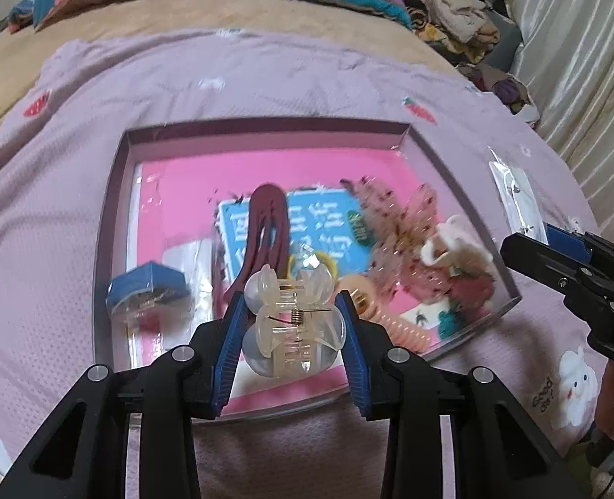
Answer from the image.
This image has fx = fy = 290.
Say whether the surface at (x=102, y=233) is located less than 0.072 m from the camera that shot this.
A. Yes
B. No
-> B.
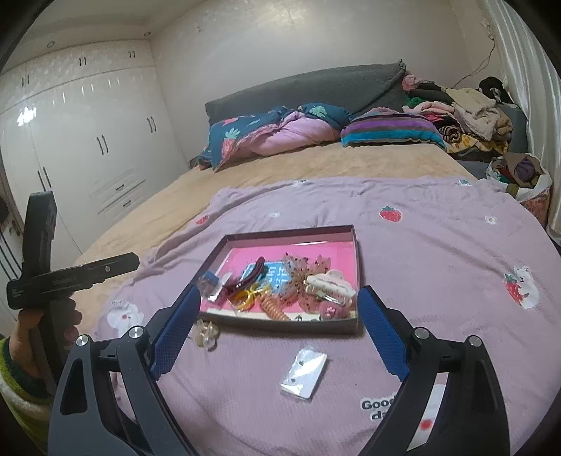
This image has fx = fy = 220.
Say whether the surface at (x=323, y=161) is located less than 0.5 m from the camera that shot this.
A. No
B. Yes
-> A.
